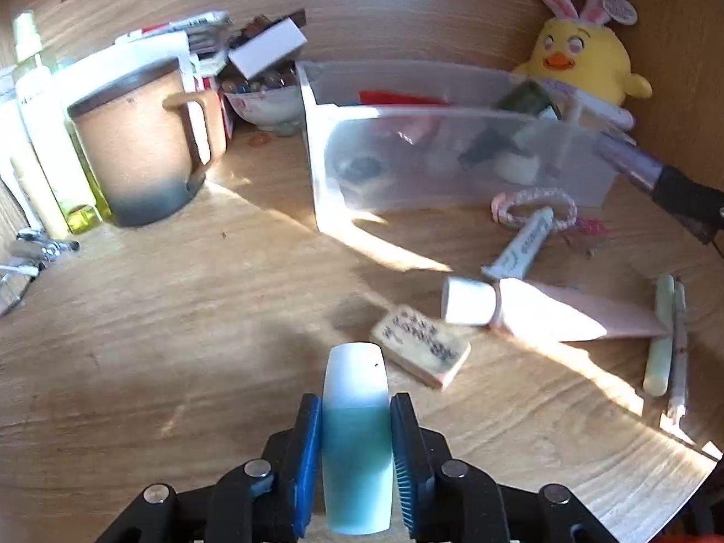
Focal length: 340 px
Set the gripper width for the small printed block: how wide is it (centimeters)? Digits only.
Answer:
3
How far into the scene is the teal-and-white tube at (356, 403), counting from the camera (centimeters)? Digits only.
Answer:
11
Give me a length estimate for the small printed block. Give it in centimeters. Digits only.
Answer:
4
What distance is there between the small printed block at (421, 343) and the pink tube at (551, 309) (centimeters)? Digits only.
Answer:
7
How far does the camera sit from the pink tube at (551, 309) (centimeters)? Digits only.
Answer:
14
